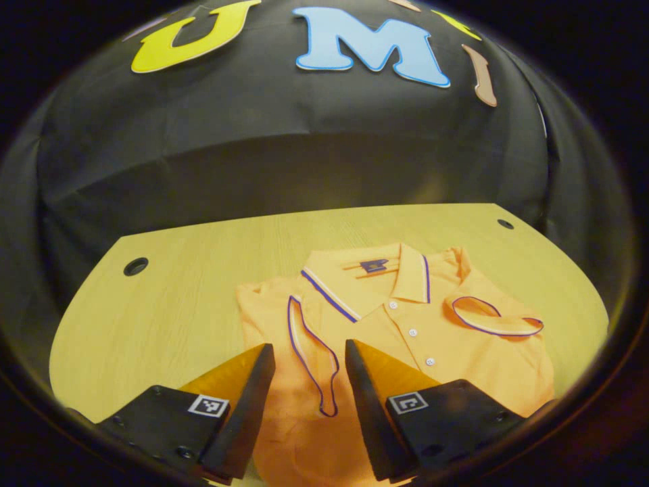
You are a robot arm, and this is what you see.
Which one is deeper in the image, the spot at 185,147 or the table at 179,297? Answer in a sentence.
Answer:
I'd go with the spot at 185,147.
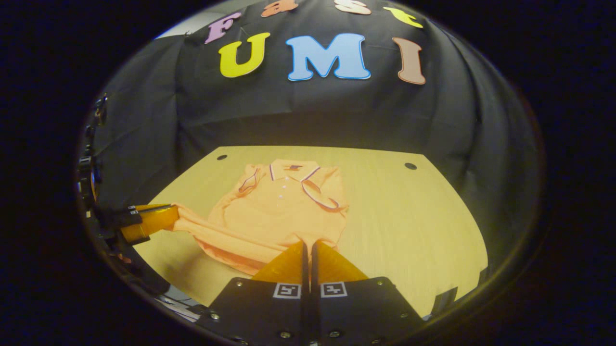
Which one is deeper in the image, the spot at 382,262 or the spot at 293,212? Answer in a sentence.
Answer:
I'd go with the spot at 293,212.
